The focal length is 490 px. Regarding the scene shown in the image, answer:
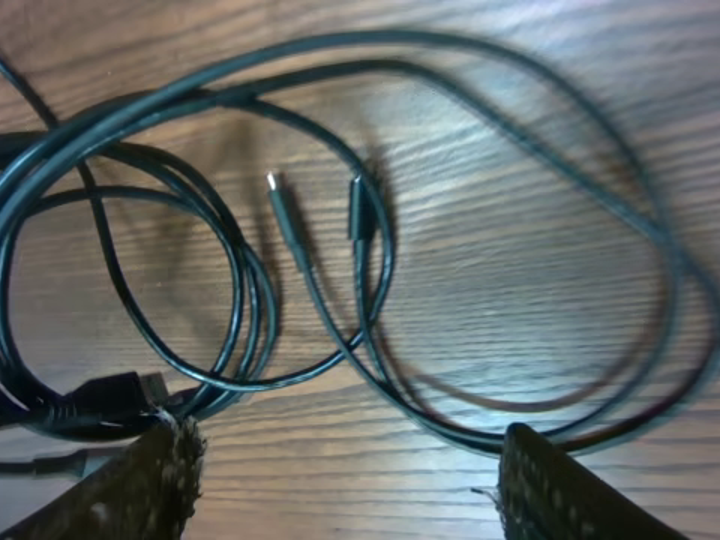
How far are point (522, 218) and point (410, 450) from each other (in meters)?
0.115

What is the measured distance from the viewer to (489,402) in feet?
0.649

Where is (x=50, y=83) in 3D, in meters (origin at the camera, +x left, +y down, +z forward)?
(0.145, -0.088, 0.225)

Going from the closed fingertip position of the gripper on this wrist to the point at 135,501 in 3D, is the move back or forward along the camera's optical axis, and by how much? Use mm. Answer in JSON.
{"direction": "back", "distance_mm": 29}

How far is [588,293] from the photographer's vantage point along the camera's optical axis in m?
0.172

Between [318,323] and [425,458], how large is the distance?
0.077 metres

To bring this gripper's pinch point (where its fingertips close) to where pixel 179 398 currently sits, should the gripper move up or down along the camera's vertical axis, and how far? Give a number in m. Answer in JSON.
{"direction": "down", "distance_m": 0.028}

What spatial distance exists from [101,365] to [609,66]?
0.282 m

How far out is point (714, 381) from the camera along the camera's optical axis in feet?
0.546

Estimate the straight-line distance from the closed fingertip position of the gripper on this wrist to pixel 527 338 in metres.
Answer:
0.110

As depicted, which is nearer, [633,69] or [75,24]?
[633,69]

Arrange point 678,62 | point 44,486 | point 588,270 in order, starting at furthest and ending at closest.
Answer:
point 44,486 > point 588,270 > point 678,62

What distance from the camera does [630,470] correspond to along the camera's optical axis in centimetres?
18.6

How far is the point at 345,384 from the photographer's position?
220 mm

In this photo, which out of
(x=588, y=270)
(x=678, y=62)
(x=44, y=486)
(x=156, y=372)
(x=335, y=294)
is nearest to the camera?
(x=678, y=62)

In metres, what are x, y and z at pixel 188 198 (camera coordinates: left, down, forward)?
(0.074, -0.031, 0.208)

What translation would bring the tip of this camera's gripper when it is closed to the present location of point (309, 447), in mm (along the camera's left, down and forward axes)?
(24, 53, 144)

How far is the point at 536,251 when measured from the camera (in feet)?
0.569

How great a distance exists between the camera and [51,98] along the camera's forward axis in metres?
0.227

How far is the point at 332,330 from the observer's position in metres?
0.209

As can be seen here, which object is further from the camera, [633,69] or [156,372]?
[156,372]

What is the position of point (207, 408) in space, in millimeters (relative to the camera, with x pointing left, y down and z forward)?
(72, 66, 230)

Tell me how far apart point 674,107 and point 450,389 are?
0.127 metres

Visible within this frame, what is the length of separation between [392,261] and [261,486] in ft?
0.497

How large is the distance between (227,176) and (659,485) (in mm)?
210

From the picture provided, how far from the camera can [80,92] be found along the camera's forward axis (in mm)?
220

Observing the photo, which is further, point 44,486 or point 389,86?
point 44,486
